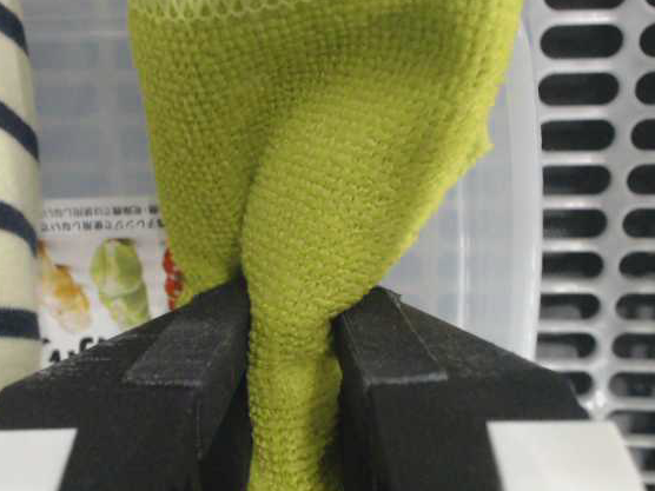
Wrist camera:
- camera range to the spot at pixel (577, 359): 7.1 inches
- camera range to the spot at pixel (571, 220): 6.8 inches
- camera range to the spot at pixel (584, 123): 6.6 inches
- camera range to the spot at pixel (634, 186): 6.7 inches
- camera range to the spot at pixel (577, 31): 6.4 inches
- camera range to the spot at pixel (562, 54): 6.4 inches
